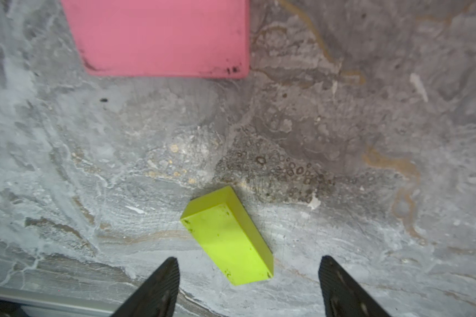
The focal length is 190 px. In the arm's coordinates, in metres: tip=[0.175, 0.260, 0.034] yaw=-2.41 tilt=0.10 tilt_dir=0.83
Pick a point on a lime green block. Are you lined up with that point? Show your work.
Lime green block: pixel (216, 219)
Spot straight below the gripper: (254, 249)
Gap right in the picture ≈ -0.020 m
Gap up in the picture ≈ 0.019 m
Picture right, in the arm's axes = (cos(yaw), sin(yaw)) = (cos(-2.41), sin(-2.41)) = (-0.744, -0.668)
Picture up, in the arm's axes = (-sin(yaw), cos(yaw)) = (0.668, -0.744)
Move = gap right × picture right + gap up × picture up = -0.020 × (-0.744, -0.668) + 0.019 × (0.668, -0.744) = (0.028, -0.001) m
Goal = tip + move = (0.175, 0.260) + (0.028, -0.001) = (0.203, 0.259) m
Distance to move = √(0.028² + (-0.001)²) = 0.028 m
Lined up (within 0.02 m)? 0.028 ≥ 0.02, so no
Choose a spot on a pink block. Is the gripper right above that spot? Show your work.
Pink block: pixel (186, 38)
Spot straight below the gripper: (254, 249)
Gap right in the picture ≈ -0.023 m
Gap up in the picture ≈ 0.094 m
Picture right, in the arm's axes = (cos(yaw), sin(yaw)) = (cos(-2.41), sin(-2.41)) = (-0.744, -0.668)
Picture up, in the arm's axes = (-sin(yaw), cos(yaw)) = (0.668, -0.744)
Move = gap right × picture right + gap up × picture up = -0.023 × (-0.744, -0.668) + 0.094 × (0.668, -0.744) = (0.080, -0.055) m
Goal = tip + move = (0.175, 0.260) + (0.080, -0.055) = (0.255, 0.205) m
Distance to move = √(0.080² + (-0.055)²) = 0.097 m
Lined up (within 0.02 m)? 0.097 ≥ 0.02, so no
